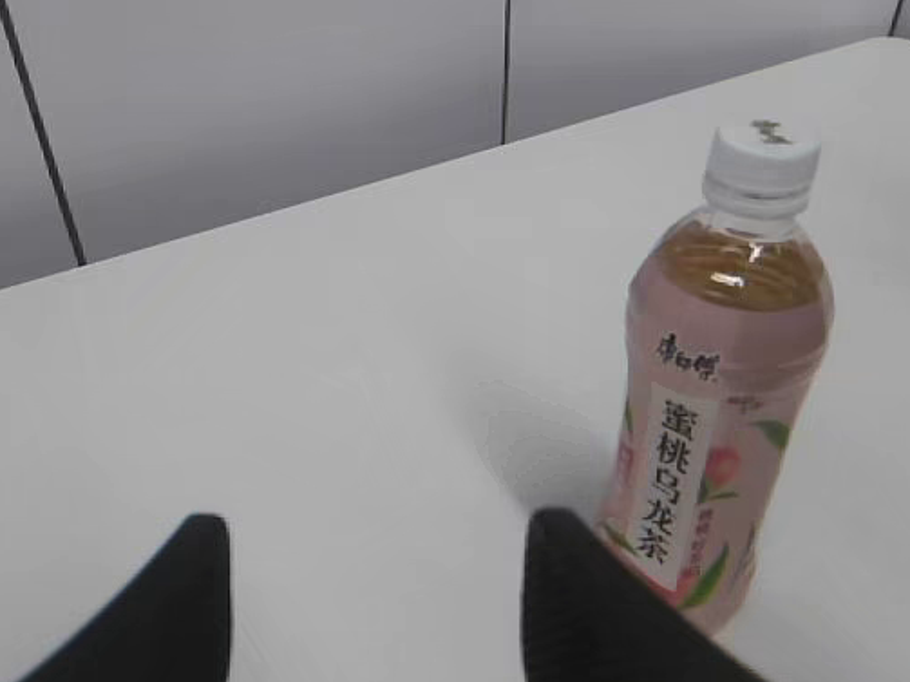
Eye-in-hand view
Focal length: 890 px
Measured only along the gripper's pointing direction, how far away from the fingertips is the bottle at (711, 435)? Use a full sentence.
The bottle at (711, 435) lies ahead of the gripper tips, along the gripper axis, by 16.7 centimetres.

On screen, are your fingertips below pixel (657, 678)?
No.

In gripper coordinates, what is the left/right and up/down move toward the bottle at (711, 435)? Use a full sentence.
Aligning the claw with the bottle at (711, 435) in the gripper frame takes 11.5 centimetres to the right and 7.0 centimetres down.

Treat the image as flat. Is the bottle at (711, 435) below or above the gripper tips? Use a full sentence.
In the image, the bottle at (711, 435) is above the gripper tips.

